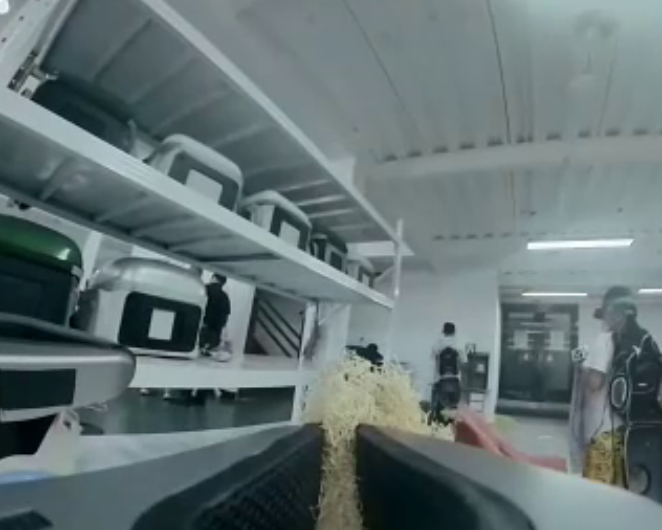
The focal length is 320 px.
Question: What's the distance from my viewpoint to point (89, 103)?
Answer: ~0.65 m

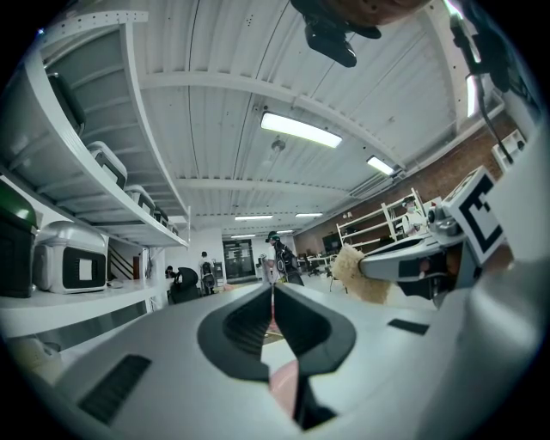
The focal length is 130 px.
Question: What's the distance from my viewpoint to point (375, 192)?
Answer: ~3.98 m

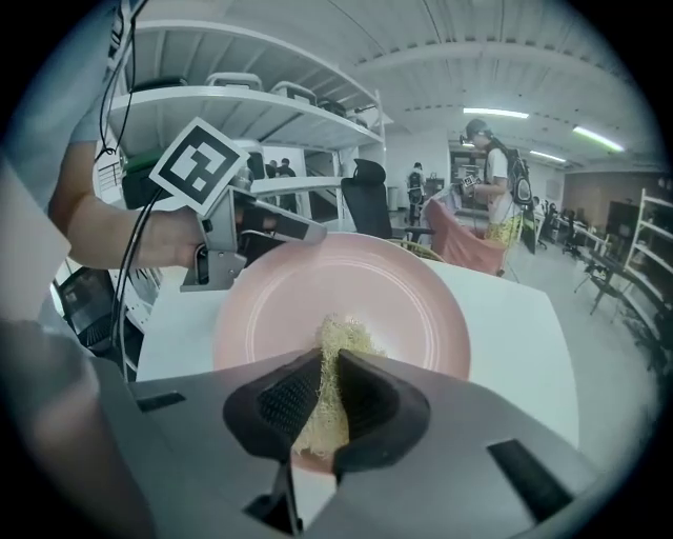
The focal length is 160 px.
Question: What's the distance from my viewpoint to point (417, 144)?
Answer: ~3.39 m

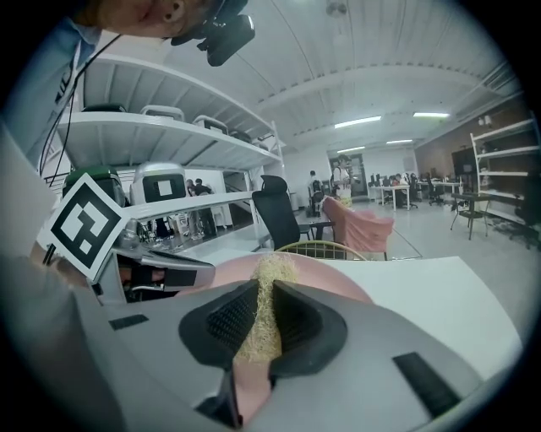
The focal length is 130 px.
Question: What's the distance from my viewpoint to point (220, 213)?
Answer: ~3.77 m

